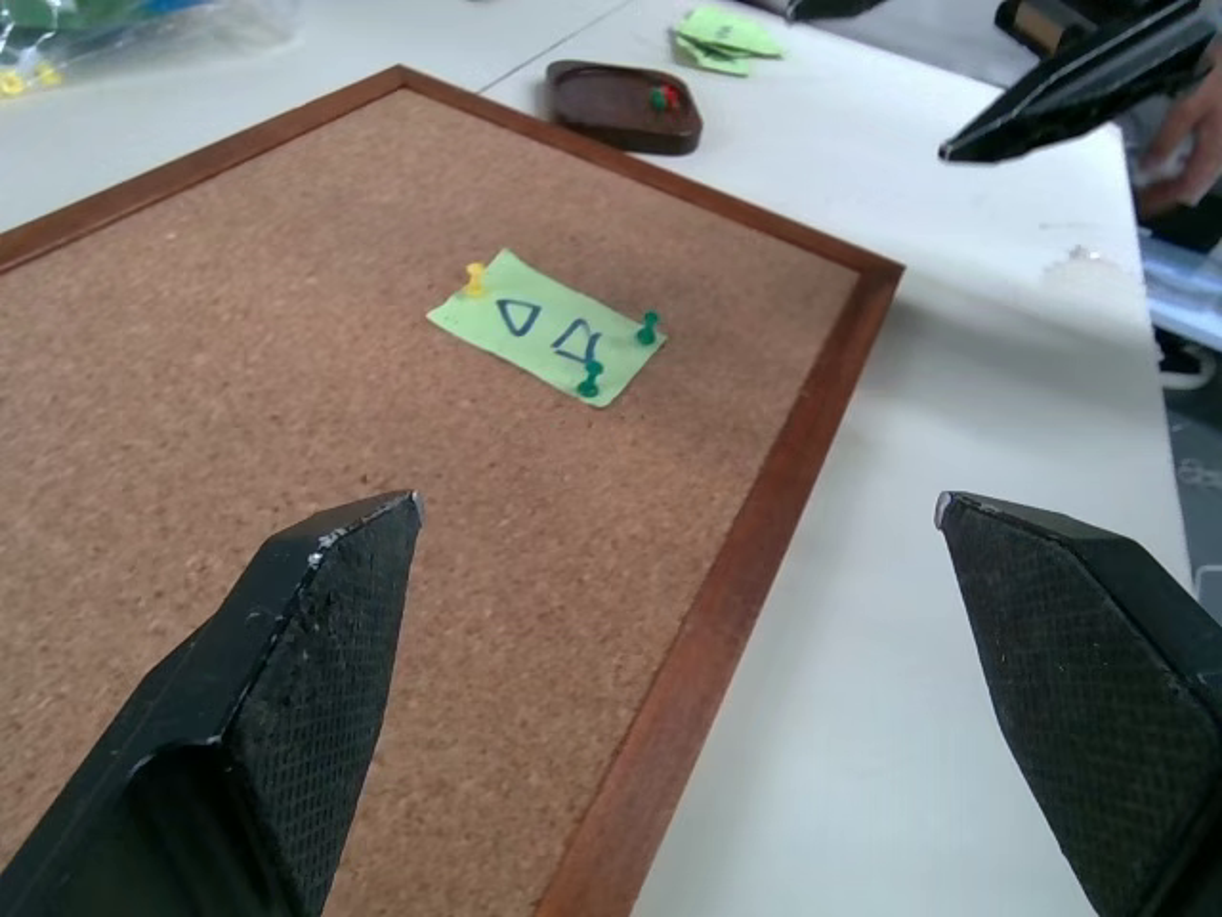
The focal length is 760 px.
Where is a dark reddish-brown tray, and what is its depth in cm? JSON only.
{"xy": [625, 106], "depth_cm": 43.4}
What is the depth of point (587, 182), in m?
0.377
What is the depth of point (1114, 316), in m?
0.388
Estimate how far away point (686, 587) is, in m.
0.224
